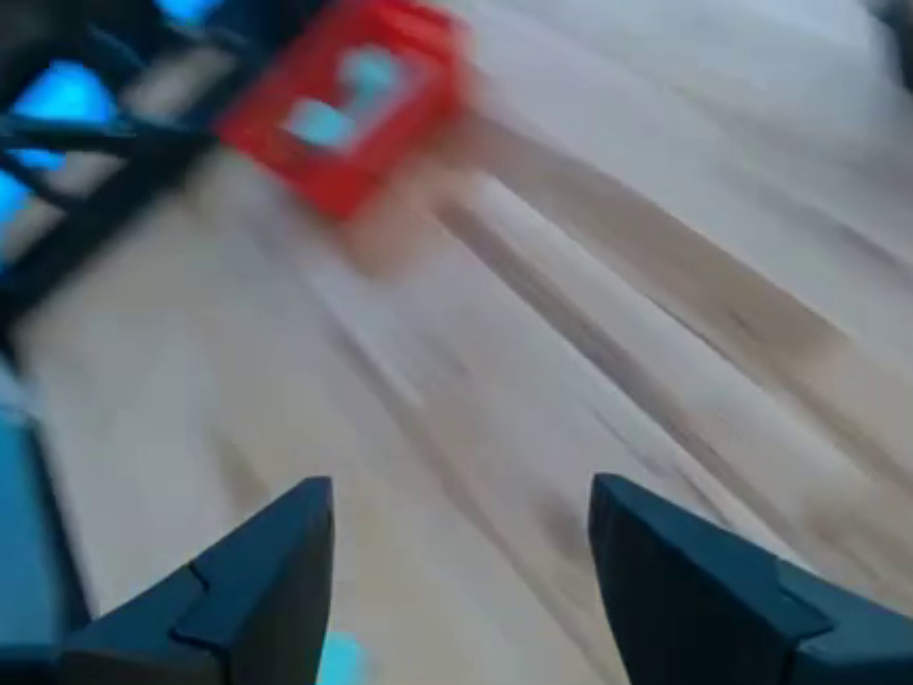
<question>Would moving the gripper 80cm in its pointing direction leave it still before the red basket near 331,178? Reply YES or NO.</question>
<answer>NO</answer>
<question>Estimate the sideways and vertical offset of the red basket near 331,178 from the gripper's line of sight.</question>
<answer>6.0cm to the left and 2.3cm up.</answer>
